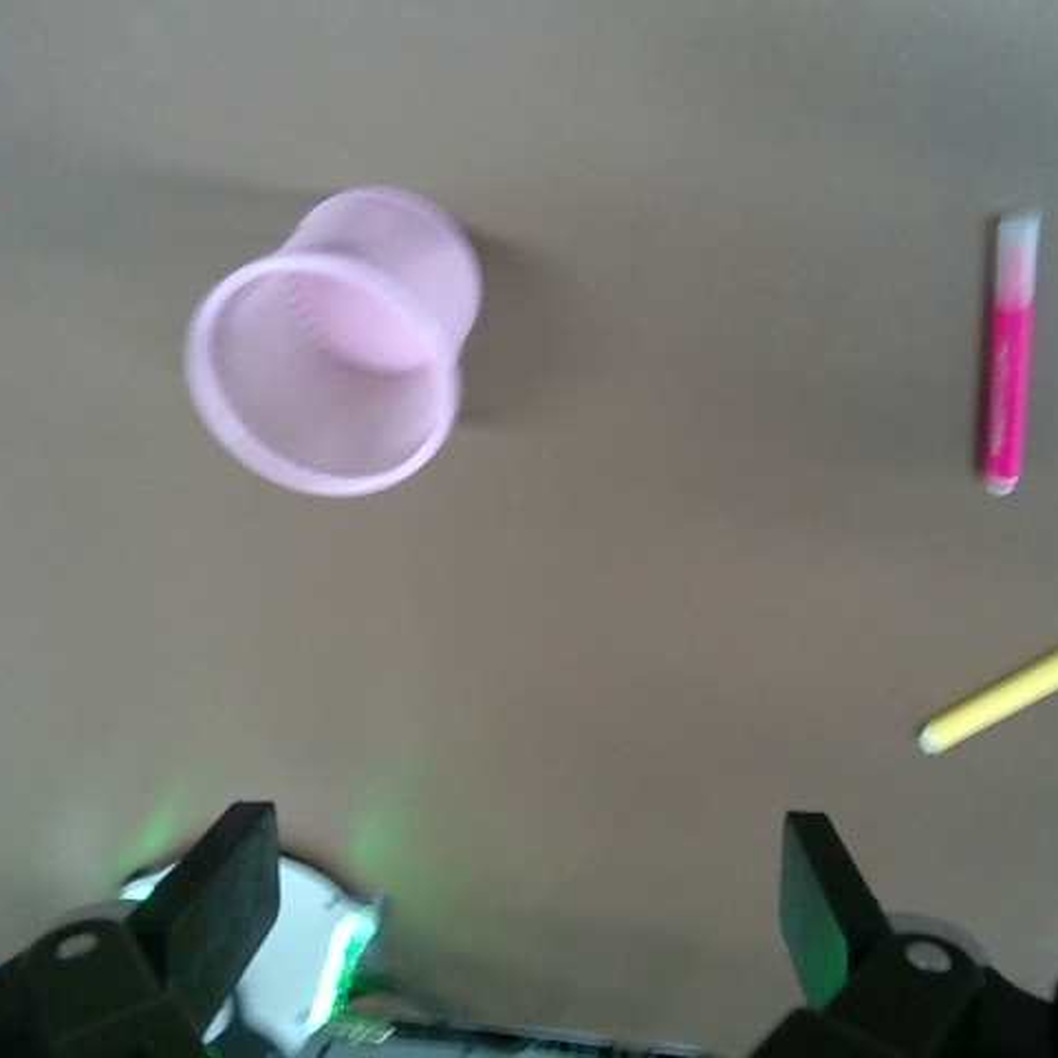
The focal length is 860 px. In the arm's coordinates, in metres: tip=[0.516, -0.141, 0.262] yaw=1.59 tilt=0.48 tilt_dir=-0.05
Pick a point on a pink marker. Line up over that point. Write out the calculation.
Pink marker: at (1008, 351)
Where the gripper would land: (580, 358)
Offset right in the picture ≈ 0.190 m
Offset up in the picture ≈ 0.005 m
Picture right, in the arm's axes = (cos(yaw), sin(yaw)) = (cos(1.59), sin(1.59)) = (-0.019, 1.000)
Picture up, in the arm's axes = (-sin(yaw), cos(yaw)) = (-1.000, -0.019)
Move = offset right × picture right + offset up × picture up = 0.190 × (-0.019, 1.000) + 0.005 × (-1.000, -0.019) = (-0.009, 0.190) m
Target = tip + move = (0.516, -0.141) + (-0.009, 0.190) = (0.507, 0.049) m
Distance to move = √((-0.009)² + 0.190²) = 0.190 m
Already lined up (within 0.02 m)? 0.190 ≥ 0.02, so no
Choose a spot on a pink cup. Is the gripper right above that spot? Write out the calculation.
Pink cup: at (331, 340)
Where the gripper would land: (580, 358)
Offset right in the picture ≈ -0.110 m
Offset up in the picture ≈ 0.012 m
Picture right, in the arm's axes = (cos(yaw), sin(yaw)) = (cos(1.59), sin(1.59)) = (-0.019, 1.000)
Picture up, in the arm's axes = (-sin(yaw), cos(yaw)) = (-1.000, -0.019)
Move = offset right × picture right + offset up × picture up = -0.110 × (-0.019, 1.000) + 0.012 × (-1.000, -0.019) = (-0.010, -0.110) m
Target = tip + move = (0.516, -0.141) + (-0.010, -0.110) = (0.506, -0.251) m
Distance to move = √((-0.010)² + (-0.110)²) = 0.110 m
Lined up (within 0.02 m)? 0.110 ≥ 0.02, so no
